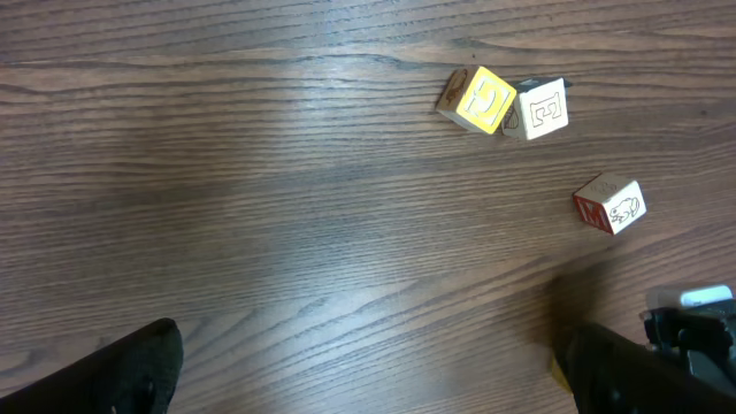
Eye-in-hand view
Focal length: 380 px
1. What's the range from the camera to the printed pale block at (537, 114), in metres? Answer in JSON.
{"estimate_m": 0.227}
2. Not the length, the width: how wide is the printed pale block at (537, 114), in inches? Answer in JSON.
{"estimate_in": 1.4}
